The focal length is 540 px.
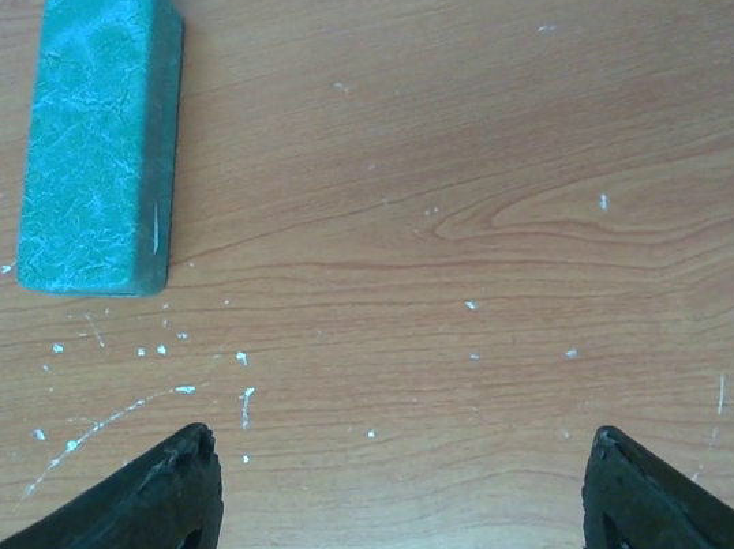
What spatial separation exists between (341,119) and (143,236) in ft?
0.37

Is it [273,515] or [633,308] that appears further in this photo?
[273,515]

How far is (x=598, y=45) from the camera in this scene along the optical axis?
0.786ft

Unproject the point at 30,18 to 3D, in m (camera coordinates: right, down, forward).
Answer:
(-0.203, -0.155, 0.327)

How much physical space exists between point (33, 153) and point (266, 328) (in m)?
0.15

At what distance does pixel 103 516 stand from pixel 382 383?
0.19 meters

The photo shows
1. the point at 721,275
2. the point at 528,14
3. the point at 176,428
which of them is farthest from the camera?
the point at 176,428

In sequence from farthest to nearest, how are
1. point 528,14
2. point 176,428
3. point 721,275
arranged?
point 176,428 > point 528,14 > point 721,275

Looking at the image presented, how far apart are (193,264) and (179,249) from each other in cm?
1.2

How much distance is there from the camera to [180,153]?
0.29 meters

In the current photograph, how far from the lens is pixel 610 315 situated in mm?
227

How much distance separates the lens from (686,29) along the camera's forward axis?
230mm

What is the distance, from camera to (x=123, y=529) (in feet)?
0.22

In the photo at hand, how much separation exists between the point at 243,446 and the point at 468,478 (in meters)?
0.11

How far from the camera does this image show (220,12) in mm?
293

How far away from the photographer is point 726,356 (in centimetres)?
21.4

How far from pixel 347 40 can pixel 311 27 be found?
2.2 centimetres

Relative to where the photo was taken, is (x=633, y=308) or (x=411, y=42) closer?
(x=633, y=308)

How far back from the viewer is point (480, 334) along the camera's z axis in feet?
0.79

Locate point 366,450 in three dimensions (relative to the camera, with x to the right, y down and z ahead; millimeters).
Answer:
(0, 81, 249)

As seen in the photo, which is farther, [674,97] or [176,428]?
[176,428]

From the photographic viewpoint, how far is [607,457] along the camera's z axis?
82 millimetres

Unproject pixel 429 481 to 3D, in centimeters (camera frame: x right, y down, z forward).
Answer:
(2.8, 9.3, 24.0)
